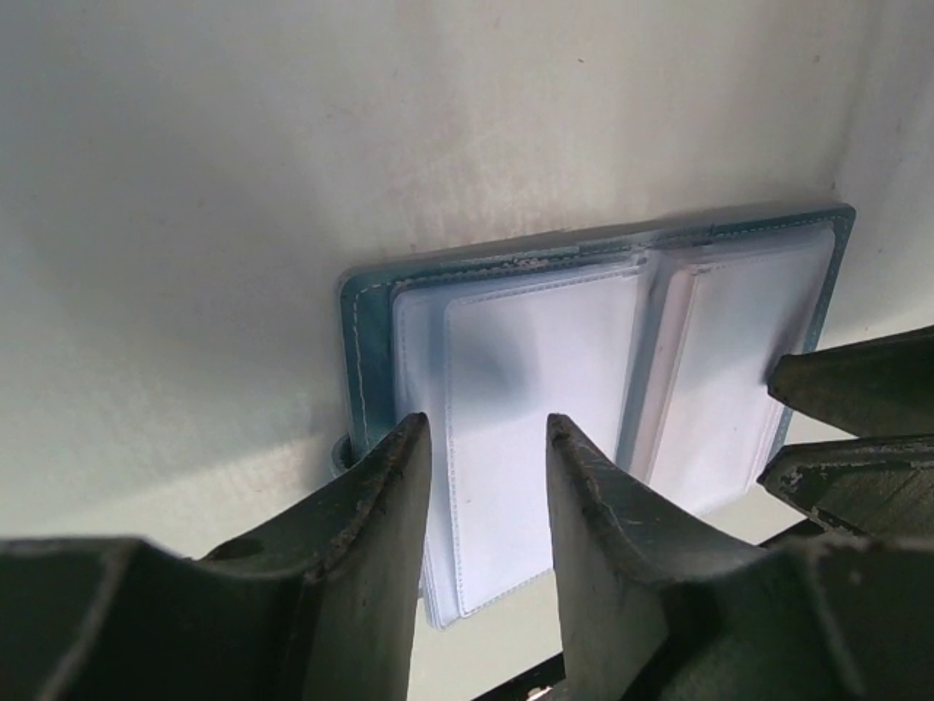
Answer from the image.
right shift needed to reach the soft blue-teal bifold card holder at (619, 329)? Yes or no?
Yes.
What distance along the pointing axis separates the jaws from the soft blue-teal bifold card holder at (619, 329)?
Approximately 2.8 centimeters.
